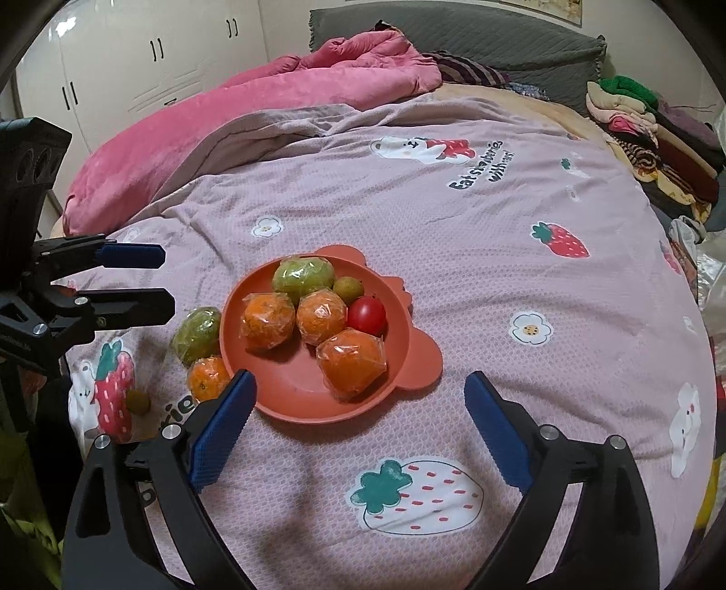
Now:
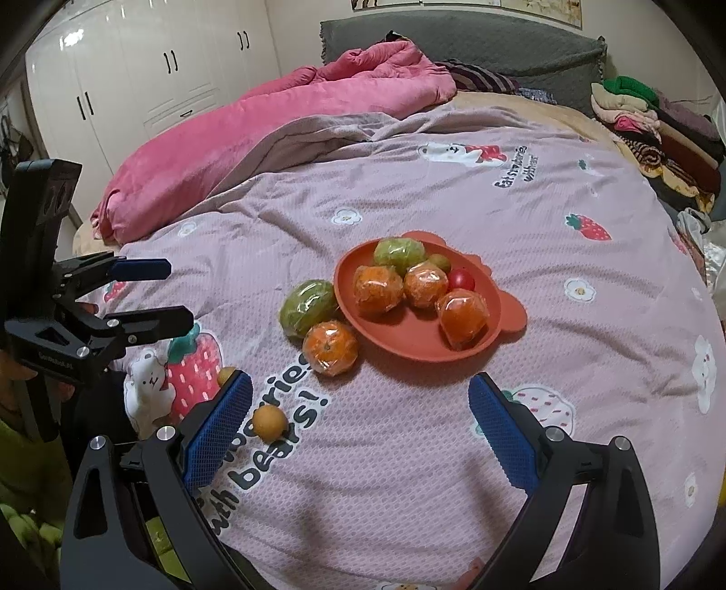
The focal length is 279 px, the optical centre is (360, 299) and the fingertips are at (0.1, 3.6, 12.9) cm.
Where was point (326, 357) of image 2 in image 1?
[200, 397]
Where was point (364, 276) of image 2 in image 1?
[249, 306]
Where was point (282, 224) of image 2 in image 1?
[206, 234]
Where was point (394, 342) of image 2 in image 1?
[270, 389]
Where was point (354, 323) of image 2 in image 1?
[227, 364]
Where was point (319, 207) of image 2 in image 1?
[244, 215]
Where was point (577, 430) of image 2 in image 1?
[486, 516]
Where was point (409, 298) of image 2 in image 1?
[299, 333]
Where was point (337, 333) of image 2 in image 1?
[212, 373]
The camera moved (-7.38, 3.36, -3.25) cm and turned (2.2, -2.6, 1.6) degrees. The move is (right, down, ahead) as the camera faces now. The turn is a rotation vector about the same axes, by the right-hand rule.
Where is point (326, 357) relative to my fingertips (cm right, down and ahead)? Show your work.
Same point in image 1: (200, 397)
Lens distortion: too large to triangulate
Depth ~ 19.1 cm
Right of the camera = (x - centre x) * depth / focal length = (326 - 360) * 19.1 / 279 = -2.3 cm
Down from the camera = (y - centre y) * depth / focal length = (357 - 299) * 19.1 / 279 = 4.0 cm
From the fingertips = (right, down, depth) - fingertips = (-2.3, 4.0, 19.1) - (0.1, 3.6, 12.9) = (-2.4, 0.4, 6.2) cm
Would closing now pinch that exact spot? no
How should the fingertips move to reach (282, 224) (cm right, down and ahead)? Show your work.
Same point in image 1: (206, 234)
Lens distortion: too large to triangulate
Depth ~ 32.8 cm
Right of the camera ~ -9.6 cm
Down from the camera ~ -9.3 cm
From the fingertips = (right, down, depth) - fingertips = (-9.6, -9.3, 32.8) - (0.1, 3.6, 12.9) = (-9.7, -12.9, 19.9) cm
Would closing now pinch that exact spot? no
